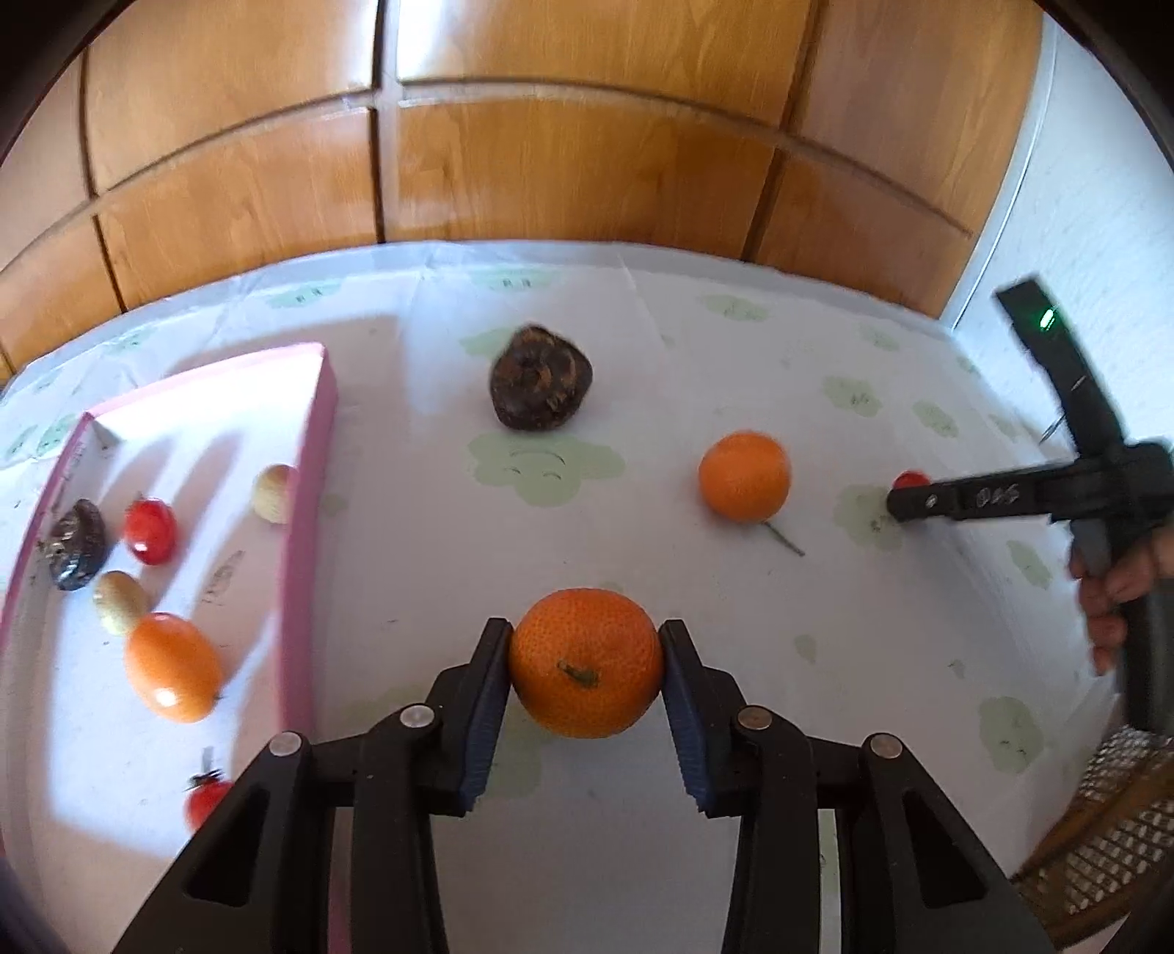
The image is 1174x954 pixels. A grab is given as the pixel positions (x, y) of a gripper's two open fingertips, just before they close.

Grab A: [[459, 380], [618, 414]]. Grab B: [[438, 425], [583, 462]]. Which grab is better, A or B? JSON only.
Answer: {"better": "A", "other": "misses"}

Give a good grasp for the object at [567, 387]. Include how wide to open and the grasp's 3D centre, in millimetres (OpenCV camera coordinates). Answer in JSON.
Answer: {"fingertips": [[470, 361], [616, 424]], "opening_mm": 86, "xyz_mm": [-22, -60, 217]}

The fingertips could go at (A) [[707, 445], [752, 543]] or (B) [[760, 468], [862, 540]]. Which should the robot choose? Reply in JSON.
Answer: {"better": "A", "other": "finger_hits_object"}

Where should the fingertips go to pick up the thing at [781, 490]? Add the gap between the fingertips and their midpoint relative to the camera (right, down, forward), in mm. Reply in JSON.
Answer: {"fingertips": [[679, 455], [795, 528]], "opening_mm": 63, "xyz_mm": [69, -9, 196]}

